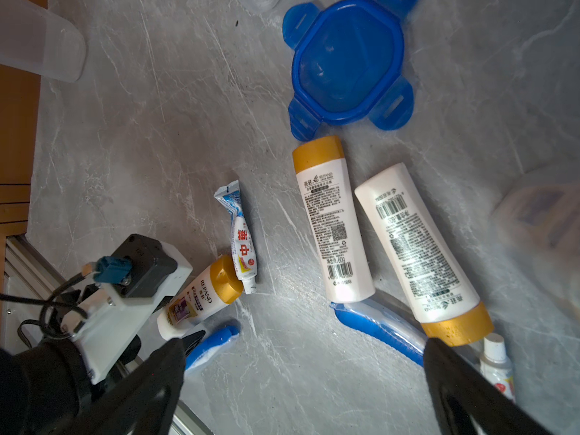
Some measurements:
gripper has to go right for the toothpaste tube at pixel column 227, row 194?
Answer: no
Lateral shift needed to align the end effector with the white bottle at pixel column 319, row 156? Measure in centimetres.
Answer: right: 1.1
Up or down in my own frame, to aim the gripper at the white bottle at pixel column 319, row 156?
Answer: up
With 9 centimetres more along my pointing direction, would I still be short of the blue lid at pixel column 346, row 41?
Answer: yes
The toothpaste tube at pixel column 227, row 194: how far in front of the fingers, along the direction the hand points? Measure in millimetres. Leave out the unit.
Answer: 149
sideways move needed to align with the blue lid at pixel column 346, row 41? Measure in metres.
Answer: right: 0.030
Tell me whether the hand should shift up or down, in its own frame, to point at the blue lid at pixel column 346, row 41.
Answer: up
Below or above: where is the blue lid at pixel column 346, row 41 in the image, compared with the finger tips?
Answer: above
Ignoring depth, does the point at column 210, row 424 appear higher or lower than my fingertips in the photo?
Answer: lower
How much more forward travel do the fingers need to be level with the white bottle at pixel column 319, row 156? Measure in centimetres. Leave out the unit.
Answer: 12.1
